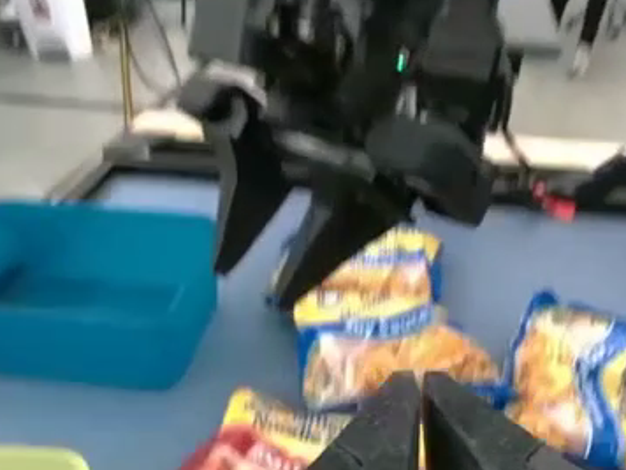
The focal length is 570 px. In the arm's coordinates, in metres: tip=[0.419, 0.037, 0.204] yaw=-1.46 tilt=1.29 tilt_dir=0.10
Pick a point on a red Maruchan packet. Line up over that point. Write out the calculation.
Red Maruchan packet: pixel (271, 439)
Spot straight below the gripper: below the image
Error right in the image ≈ -0.058 m
Error up in the image ≈ 0.124 m
Image right, in the arm's axes = (cos(yaw), sin(yaw)) = (cos(-1.46), sin(-1.46)) = (0.111, -0.994)
Image up, in the arm's axes = (-sin(yaw), cos(yaw)) = (0.994, 0.111)
Move = error right × image right + error up × image up = -0.058 × (0.111, -0.994) + 0.124 × (0.994, 0.111) = (0.117, 0.071) m
New position = tip + move = (0.419, 0.037) + (0.117, 0.071) = (0.536, 0.108) m
Distance to move = √(0.117² + 0.071²) = 0.137 m
Lined up already (within 0.02 m)? 0.137 ≥ 0.02, so no
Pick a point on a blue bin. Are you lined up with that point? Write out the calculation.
Blue bin: pixel (60, 293)
Spot straight below the gripper: below the image
Error right in the image ≈ -0.250 m
Error up in the image ≈ 0.287 m
Image right, in the arm's axes = (cos(yaw), sin(yaw)) = (cos(-1.46), sin(-1.46)) = (0.111, -0.994)
Image up, in the arm's axes = (-sin(yaw), cos(yaw)) = (0.994, 0.111)
Move = error right × image right + error up × image up = -0.250 × (0.111, -0.994) + 0.287 × (0.994, 0.111) = (0.258, 0.280) m
New position = tip + move = (0.419, 0.037) + (0.258, 0.280) = (0.677, 0.317) m
Distance to move = √(0.258² + 0.280²) = 0.381 m
Lined up (within 0.02 m)? 0.381 ≥ 0.02, so no
